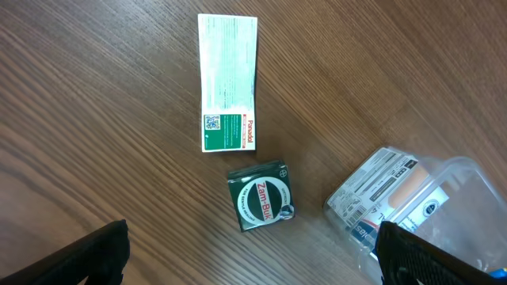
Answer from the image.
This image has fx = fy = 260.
Operator: In the camera image, which side of the hand is the green-and-white box at (227, 32) on: right or left? Format: JSON
Robot: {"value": "left"}
Operator: Direction in the image for moving the small dark green Zam-Buk box at (259, 185) to the green-and-white box at (227, 32)? Answer up or down. Format: JSON
Robot: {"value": "up"}
